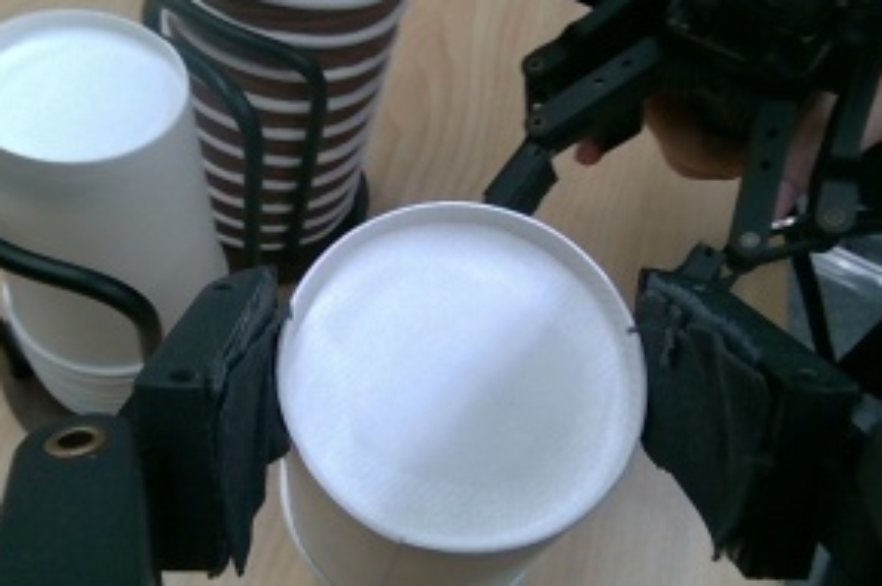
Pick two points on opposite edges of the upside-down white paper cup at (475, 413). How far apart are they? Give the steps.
Actual size ≈ 5.2 cm
Edges: (285, 413), (642, 413)
Size in the image = 642 - 285 = 357 px
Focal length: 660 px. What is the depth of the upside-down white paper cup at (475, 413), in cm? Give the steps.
Distance from the camera = focal length · actual size / size in the image = 660 · 5.2 / 357 = 9.6 cm
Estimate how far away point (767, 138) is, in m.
0.196
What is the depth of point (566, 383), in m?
0.100
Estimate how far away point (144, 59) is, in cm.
17.1
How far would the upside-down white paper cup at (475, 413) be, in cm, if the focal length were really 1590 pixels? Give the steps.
Distance from the camera = focal length · actual size / size in the image = 1590 · 5.2 / 357 = 23.2 cm
